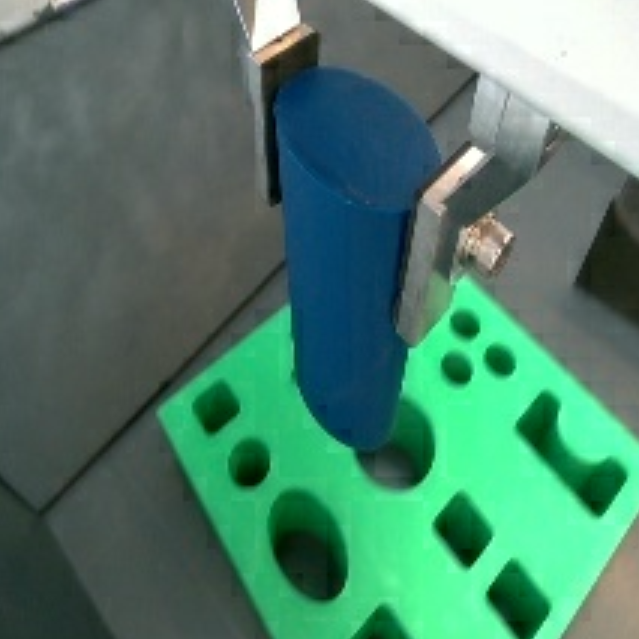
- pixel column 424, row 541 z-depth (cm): 26.6
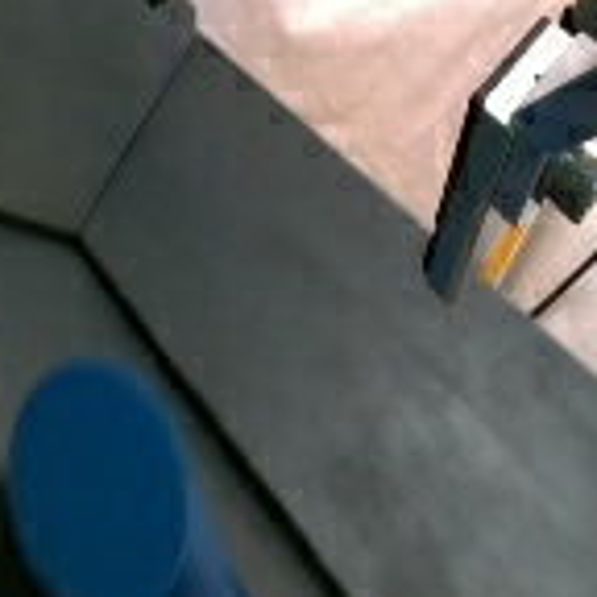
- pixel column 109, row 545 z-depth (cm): 13.2
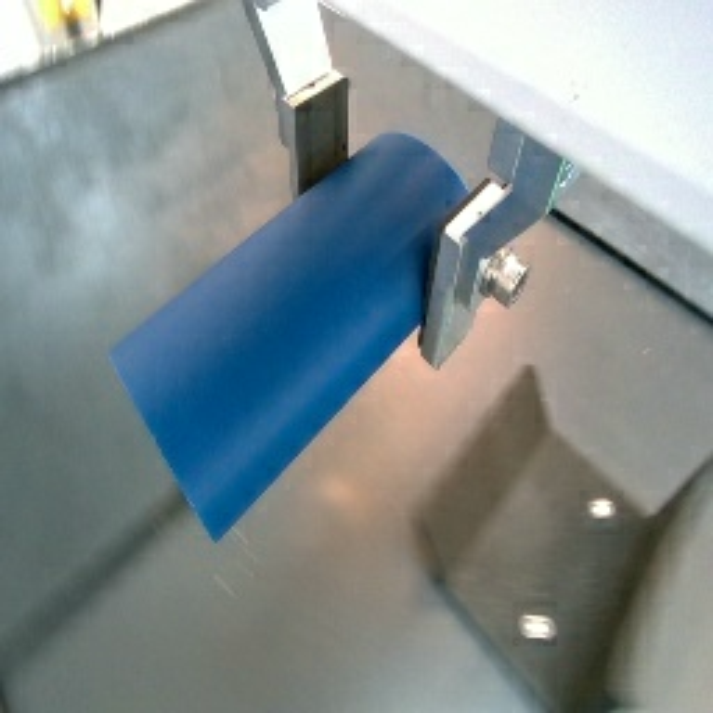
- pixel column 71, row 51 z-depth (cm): 26.2
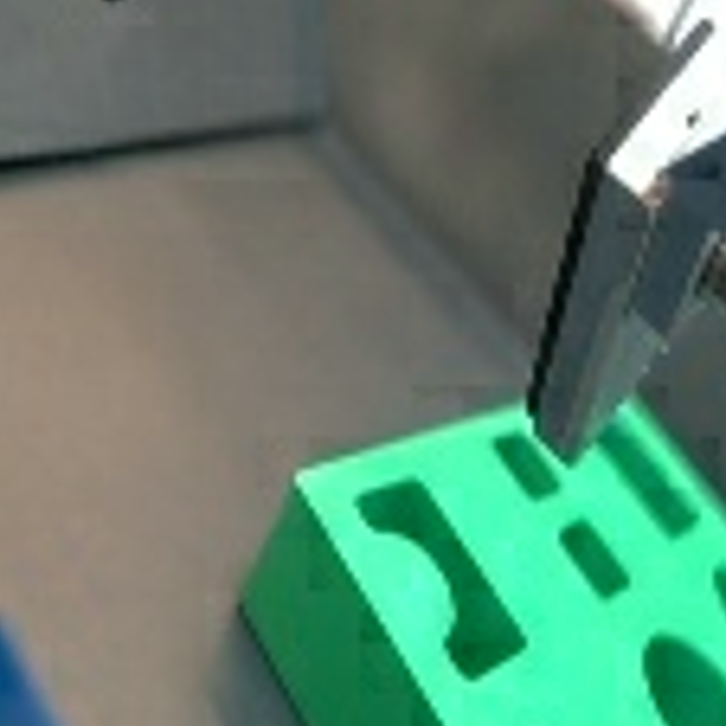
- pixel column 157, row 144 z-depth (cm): 52.6
